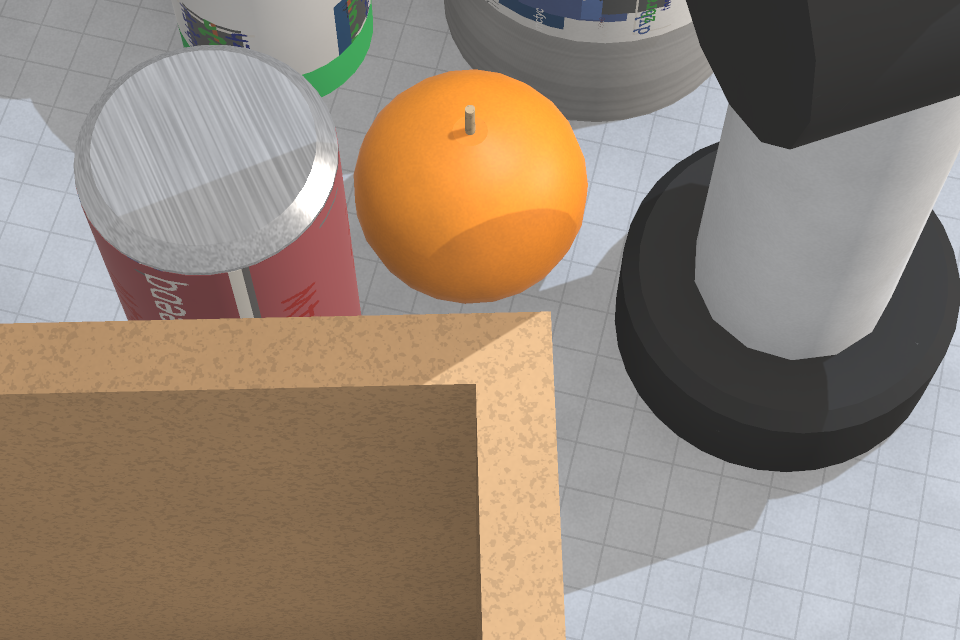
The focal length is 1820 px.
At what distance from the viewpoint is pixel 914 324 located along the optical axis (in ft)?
1.492

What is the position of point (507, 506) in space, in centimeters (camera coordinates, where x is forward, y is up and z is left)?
(29.2, -3.0, -0.4)

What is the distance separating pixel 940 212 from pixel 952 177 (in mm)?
12

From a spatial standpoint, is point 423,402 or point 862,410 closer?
point 423,402

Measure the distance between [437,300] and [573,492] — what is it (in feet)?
0.216

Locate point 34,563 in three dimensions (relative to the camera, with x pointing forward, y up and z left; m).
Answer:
(0.381, -0.051, 0.093)

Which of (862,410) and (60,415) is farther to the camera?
(862,410)

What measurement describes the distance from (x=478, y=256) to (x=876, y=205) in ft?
0.368

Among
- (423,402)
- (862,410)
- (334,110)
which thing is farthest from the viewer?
(334,110)

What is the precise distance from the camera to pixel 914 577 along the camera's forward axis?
46.3 cm

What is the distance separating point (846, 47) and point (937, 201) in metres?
0.216

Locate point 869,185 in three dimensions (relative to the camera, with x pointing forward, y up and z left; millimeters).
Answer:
(372, 27, -80)

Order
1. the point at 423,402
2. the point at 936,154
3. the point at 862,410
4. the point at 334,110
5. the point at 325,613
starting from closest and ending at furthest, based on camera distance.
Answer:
1. the point at 423,402
2. the point at 936,154
3. the point at 325,613
4. the point at 862,410
5. the point at 334,110

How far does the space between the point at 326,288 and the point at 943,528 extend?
0.182 m

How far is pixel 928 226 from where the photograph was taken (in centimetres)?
46.7

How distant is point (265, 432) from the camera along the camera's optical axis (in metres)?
0.318

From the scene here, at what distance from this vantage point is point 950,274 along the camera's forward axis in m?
0.462

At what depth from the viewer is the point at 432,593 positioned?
40.7 cm

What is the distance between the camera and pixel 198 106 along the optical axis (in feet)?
1.200

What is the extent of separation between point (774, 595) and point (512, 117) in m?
0.138

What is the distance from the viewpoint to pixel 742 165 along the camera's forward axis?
1.294 feet

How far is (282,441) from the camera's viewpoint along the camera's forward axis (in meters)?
0.322

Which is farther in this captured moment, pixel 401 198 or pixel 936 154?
pixel 401 198
